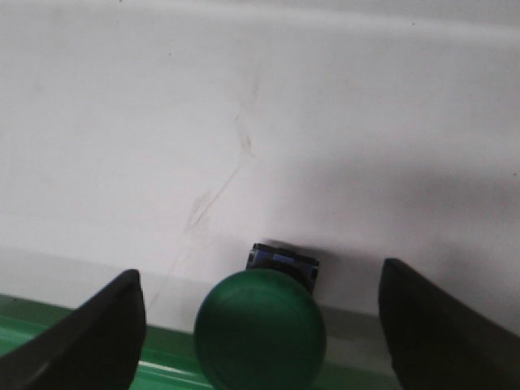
- Tell me the distance between the camera and the green button at (261, 329). Roughly is fine.
- About 12 cm
